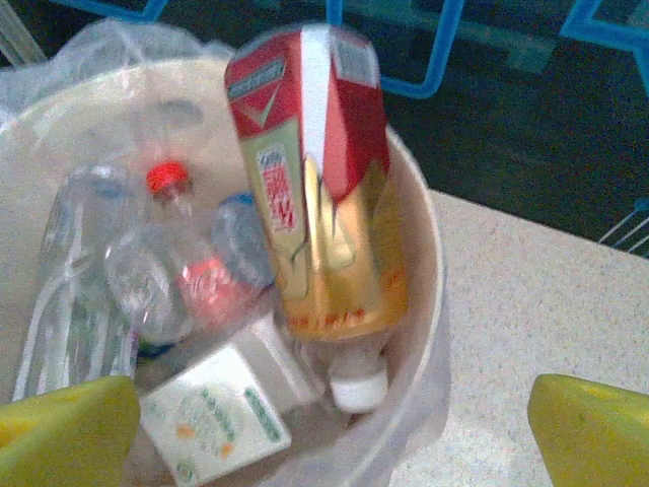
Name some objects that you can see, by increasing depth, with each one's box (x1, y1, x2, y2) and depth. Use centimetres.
- red and gold bottle: [225, 24, 408, 410], 16.5 cm
- clear plastic bottle: [105, 161, 273, 345], 19.3 cm
- clear plastic bottle: [13, 165, 148, 400], 21.0 cm
- white trash bin: [0, 57, 450, 487], 23.6 cm

